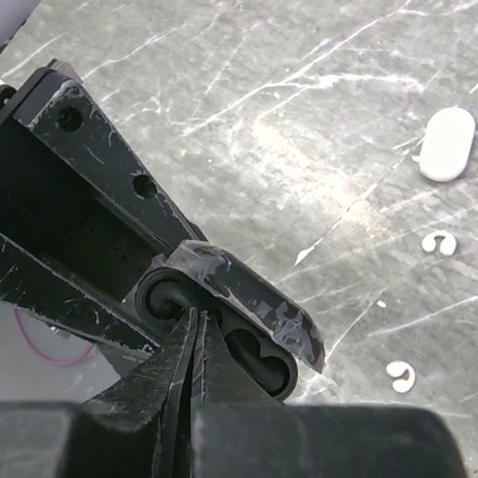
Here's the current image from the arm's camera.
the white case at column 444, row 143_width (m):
0.042
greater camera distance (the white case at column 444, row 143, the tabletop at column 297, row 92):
tabletop
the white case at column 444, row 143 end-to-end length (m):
0.068
